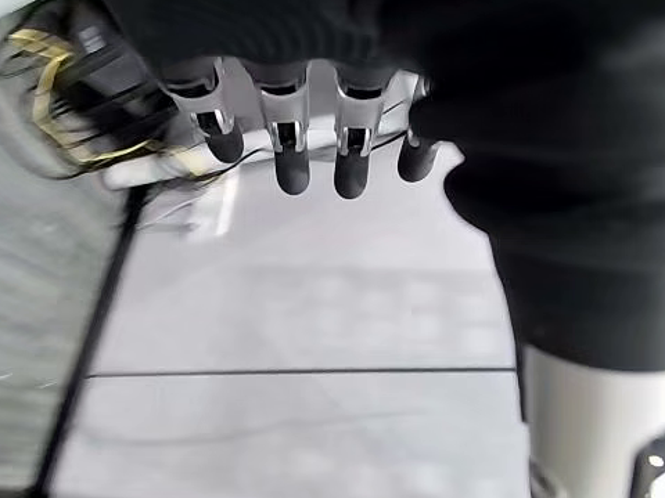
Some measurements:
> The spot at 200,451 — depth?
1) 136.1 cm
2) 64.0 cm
2)
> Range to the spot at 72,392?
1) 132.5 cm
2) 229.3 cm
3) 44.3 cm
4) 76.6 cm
4)
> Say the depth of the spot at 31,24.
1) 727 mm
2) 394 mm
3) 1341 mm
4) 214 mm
1)
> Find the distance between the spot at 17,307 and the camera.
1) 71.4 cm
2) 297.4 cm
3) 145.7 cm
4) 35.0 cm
1)
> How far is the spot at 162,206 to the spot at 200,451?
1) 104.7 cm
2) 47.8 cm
2)
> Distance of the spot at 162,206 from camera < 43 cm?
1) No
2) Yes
1)
